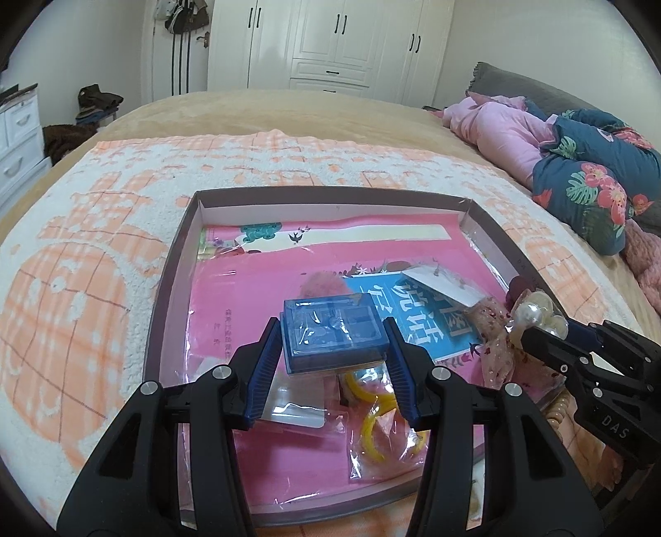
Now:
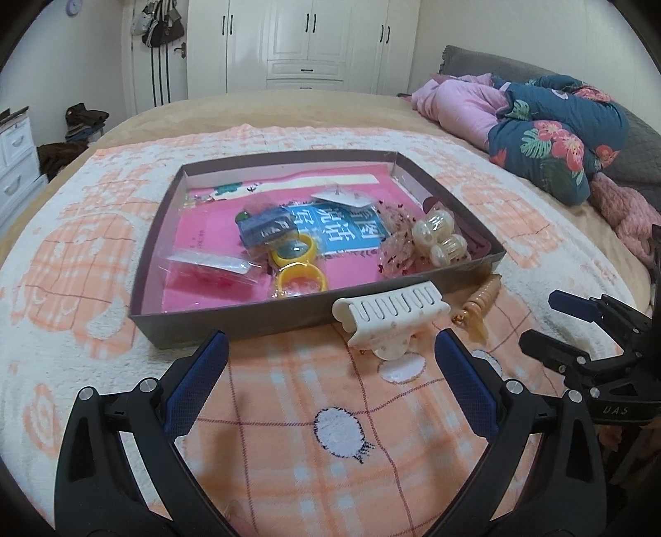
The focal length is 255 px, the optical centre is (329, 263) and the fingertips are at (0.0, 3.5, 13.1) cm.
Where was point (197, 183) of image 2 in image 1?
[217, 218]
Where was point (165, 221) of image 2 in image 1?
[174, 286]
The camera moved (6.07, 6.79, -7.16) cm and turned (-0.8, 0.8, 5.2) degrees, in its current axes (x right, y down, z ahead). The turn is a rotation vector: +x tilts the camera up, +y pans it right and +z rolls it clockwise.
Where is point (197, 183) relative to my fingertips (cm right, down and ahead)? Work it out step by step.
Match in image 1: (217, 218)
Lens distortion: too large to triangulate
Depth ≈ 28.1 cm
Right of the camera ≈ -16.8 cm
Down from the camera ≈ -10.1 cm
From the fingertips = (right, down, depth) - fingertips = (-16.8, -10.1, 28.1) - (0.0, 3.5, 13.1) = (-16.8, -13.6, 15.0) cm
Is that point where the fingertips would close? no
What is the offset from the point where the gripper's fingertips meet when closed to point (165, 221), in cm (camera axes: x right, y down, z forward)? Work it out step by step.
Match in image 1: (174, 286)
Lens distortion: too large to triangulate
Depth ≈ 20.2 cm
Right of the camera ≈ -15.5 cm
Down from the camera ≈ -4.0 cm
From the fingertips = (right, down, depth) - fingertips = (-15.5, -4.0, 20.2) - (0.0, 3.5, 13.1) = (-15.5, -7.5, 7.1) cm
Is that point where the fingertips would close? no
